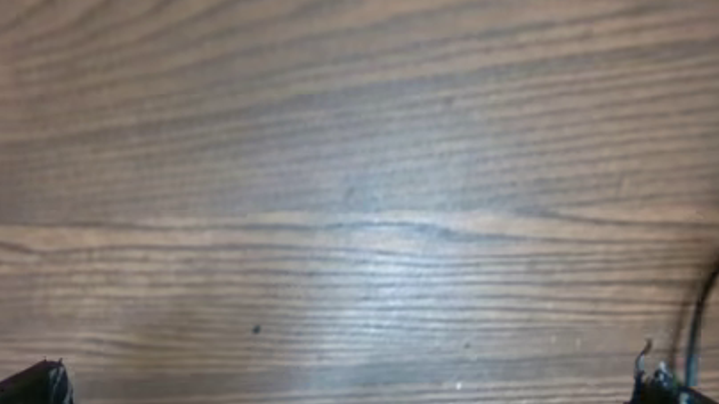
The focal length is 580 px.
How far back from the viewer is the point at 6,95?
27.8cm

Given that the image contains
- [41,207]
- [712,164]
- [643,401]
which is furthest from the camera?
[712,164]

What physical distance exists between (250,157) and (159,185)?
0.148 ft

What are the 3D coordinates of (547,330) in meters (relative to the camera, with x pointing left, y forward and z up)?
(-0.092, 0.285, -0.063)

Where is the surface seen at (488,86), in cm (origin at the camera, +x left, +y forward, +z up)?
(-6.9, 30.8, 6.2)

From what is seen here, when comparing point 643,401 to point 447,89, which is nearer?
point 643,401

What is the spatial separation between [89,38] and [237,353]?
0.567 feet

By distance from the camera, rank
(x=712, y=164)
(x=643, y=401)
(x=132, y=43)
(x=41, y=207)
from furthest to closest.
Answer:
(x=712, y=164)
(x=132, y=43)
(x=41, y=207)
(x=643, y=401)

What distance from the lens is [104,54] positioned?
0.943 ft

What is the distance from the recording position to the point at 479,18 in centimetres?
31.6

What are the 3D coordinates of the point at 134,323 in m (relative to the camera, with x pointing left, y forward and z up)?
(0.103, 0.263, -0.055)

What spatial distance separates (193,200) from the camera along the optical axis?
27.8 centimetres

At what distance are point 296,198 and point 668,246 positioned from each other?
195 mm

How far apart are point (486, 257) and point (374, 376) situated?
8.0 cm

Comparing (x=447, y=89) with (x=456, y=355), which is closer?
(x=456, y=355)

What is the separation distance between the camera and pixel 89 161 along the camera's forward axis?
27.6cm

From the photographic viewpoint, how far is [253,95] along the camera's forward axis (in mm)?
292

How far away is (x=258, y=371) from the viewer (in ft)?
0.87

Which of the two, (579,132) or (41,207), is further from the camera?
(579,132)

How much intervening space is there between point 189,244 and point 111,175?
51 millimetres

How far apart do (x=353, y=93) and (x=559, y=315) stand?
0.15 metres

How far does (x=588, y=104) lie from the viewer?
0.31 m

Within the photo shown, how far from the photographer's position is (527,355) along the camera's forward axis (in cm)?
28.1
